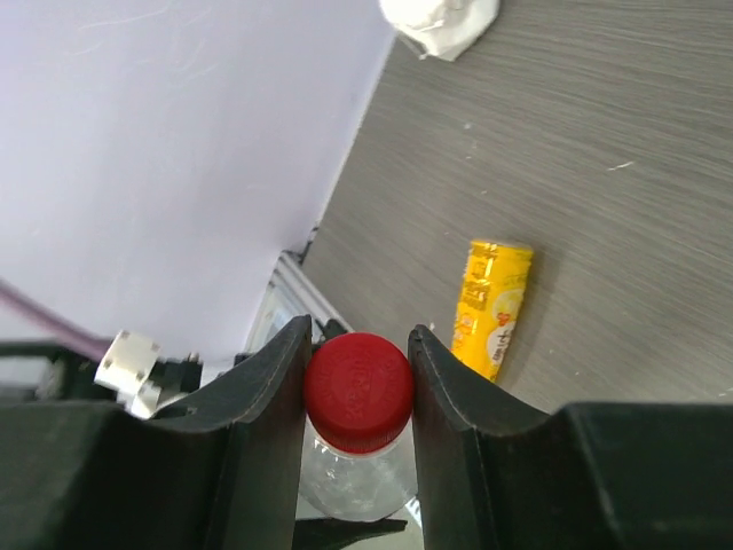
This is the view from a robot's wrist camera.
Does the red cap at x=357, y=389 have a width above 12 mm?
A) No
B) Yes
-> B) Yes
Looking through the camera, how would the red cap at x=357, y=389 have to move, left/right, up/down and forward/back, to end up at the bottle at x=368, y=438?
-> right 3 mm; down 12 mm; back 4 mm
